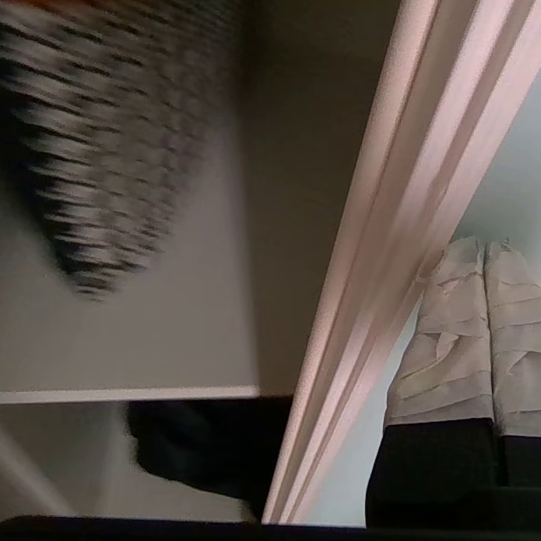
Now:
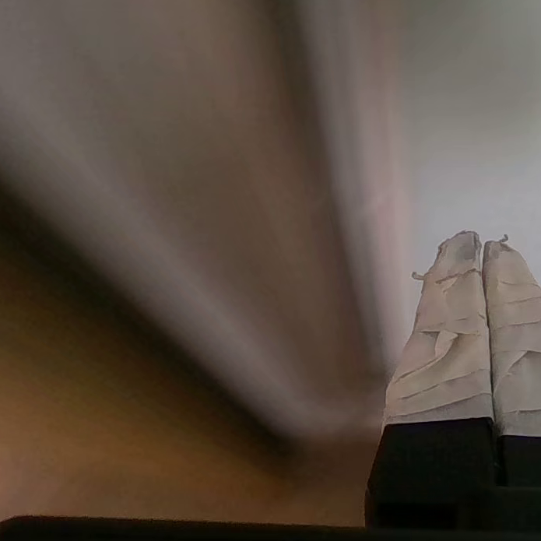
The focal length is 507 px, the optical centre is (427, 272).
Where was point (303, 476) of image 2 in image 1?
out of view
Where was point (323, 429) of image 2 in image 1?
out of view
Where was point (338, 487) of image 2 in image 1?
out of view
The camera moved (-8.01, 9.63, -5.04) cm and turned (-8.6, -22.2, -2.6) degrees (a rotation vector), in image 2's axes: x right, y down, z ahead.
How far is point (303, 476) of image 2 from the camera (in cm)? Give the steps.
Match in image 1: out of view, so can't triangulate
Depth ≈ 84.5 cm
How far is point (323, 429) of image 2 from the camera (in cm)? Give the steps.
Match in image 1: out of view, so can't triangulate
Depth ≈ 84.5 cm
